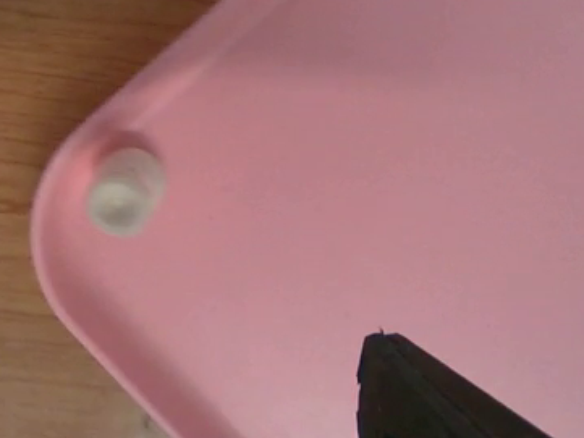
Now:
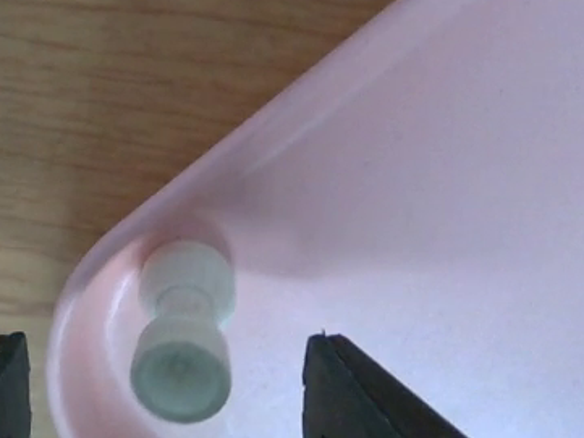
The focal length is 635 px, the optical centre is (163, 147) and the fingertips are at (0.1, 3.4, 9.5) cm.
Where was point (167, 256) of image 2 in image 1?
[111, 157]
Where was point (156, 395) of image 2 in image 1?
[106, 223]
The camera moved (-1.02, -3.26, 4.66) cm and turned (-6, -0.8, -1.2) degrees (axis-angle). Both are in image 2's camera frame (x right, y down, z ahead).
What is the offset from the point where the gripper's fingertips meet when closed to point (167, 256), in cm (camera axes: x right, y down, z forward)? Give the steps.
Same point in image 1: (111, 157)
Lens distortion: small
Without the rotation = (111, 157) rotated by (6, 0.8, 1.2) degrees = (120, 89)
Parallax in y = 89 - 256 = -167 px
Pixels from centre = 89 - 147 = -58 px
Depth = (focal length × move down - pixels from centre × move ahead) / parallax = (635 × (-3.26) - (-58) × 4.66) / (-167) = (-2070.1 - (-270.28)) / (-167) = -1799.82 / (-167) = 10.8 cm
Right of the camera = (x - centre x) × depth / focal length = (167 - 163) × 10.8 / 635 = 0.1 cm
Down from the camera = (y - centre y) × depth / focal length = (256 - 147) × 10.8 / 635 = 1.9 cm
Offset = (right, down, depth) - fingertips = (0.1, 1.9, 10.8) - (0.1, 3.4, 9.5) = (0.0, -1.5, 1.3) cm
Between the fingers? no
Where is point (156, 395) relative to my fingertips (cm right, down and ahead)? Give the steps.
Same point in image 1: (106, 223)
Lens distortion: small
Without the rotation = (106, 223) rotated by (6, 0.8, 1.2) degrees = (114, 155)
Parallax in y = 155 - 395 = -240 px
Pixels from centre = 155 - 147 = 8 px
Depth = (focal length × move down - pixels from centre × move ahead) / parallax = (635 × (-3.26) - 8 × 4.66) / (-240) = (-2070.1 - 37.28) / (-240) = -2107.38 / (-240) = 8.8 cm
Right of the camera = (x - centre x) × depth / focal length = (156 - 163) × 8.8 / 635 = -0.1 cm
Down from the camera = (y - centre y) × depth / focal length = (395 - 147) × 8.8 / 635 = 3.4 cm
Offset = (right, down, depth) - fingertips = (-0.1, 3.4, 8.8) - (0.1, 3.4, 9.5) = (-0.2, 0.0, -0.7) cm
Between the fingers? yes
